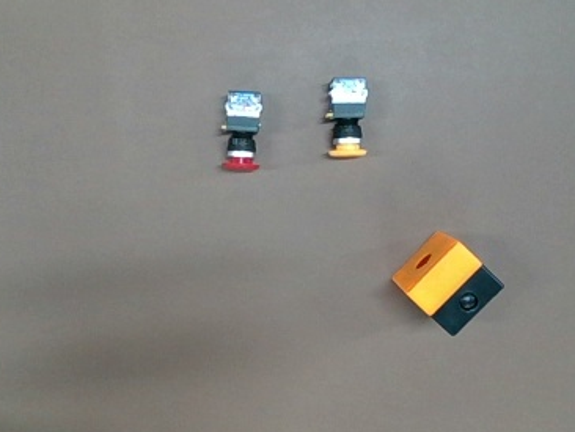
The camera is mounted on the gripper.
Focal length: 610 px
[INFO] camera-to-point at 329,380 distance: 67.8 centimetres
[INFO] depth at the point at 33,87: 62.6 centimetres
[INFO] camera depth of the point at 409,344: 67.8 centimetres
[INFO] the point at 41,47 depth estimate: 62.1 centimetres
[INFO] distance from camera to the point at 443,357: 68.1 centimetres
